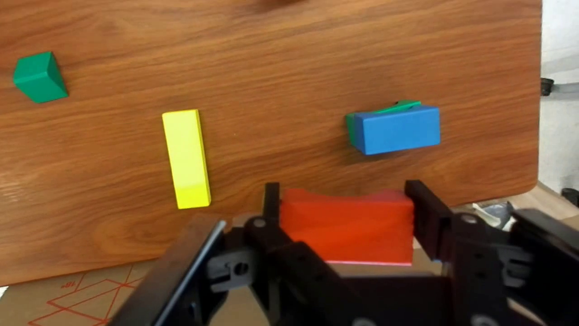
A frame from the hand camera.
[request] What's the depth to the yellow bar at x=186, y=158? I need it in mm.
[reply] about 302 mm
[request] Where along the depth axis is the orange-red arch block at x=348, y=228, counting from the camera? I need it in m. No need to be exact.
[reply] about 0.16 m
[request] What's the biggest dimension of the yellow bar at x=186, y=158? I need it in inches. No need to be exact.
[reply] about 4 in
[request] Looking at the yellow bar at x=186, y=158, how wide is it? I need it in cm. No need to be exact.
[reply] about 3 cm
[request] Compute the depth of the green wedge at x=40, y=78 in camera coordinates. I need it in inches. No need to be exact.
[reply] about 11 in
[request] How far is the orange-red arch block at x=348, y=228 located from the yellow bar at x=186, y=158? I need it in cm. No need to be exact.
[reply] about 19 cm
